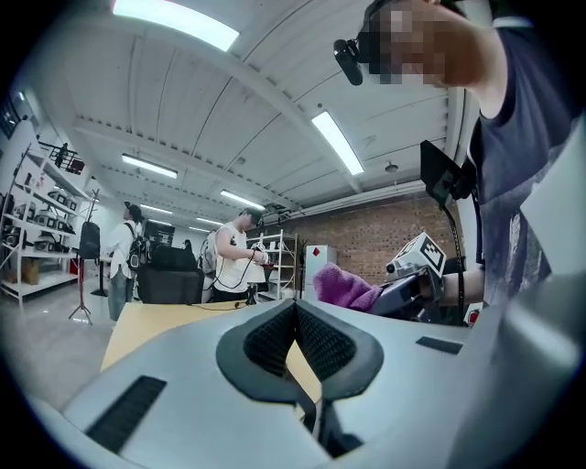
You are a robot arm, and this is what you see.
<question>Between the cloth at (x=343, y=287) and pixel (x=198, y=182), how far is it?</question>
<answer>approximately 4.06 meters</answer>
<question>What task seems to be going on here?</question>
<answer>Handling a purple cloth with hand-held grippers.</answer>
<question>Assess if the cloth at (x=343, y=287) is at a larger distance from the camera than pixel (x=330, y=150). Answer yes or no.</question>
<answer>no</answer>
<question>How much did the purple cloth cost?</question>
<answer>The photo can't tell its price.</answer>
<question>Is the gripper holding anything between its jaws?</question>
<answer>No, the jaws look empty.</answer>
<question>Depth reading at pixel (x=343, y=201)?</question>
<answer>approximately 3.06 meters</answer>
